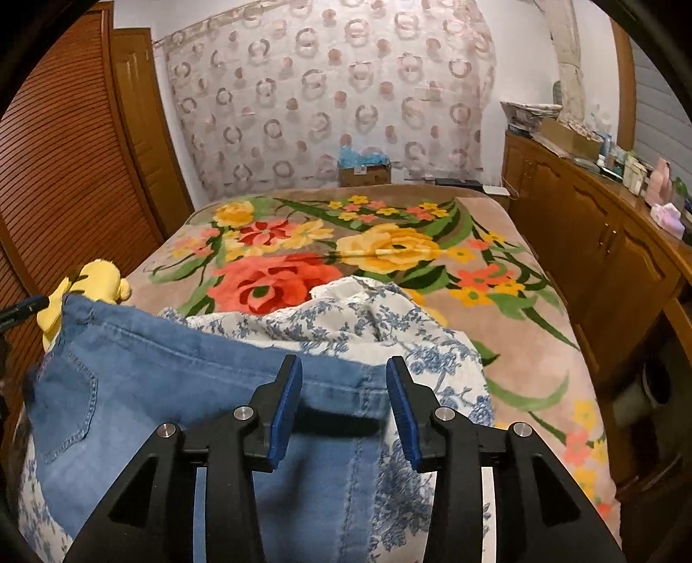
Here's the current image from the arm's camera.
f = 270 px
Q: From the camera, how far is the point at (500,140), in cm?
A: 142.3 centimetres
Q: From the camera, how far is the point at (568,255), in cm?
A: 100.3 centimetres
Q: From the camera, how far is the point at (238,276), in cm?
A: 69.3 centimetres
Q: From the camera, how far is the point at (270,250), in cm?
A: 78.9 centimetres
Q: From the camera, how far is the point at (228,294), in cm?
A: 63.9 centimetres
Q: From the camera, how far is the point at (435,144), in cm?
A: 151.3 centimetres
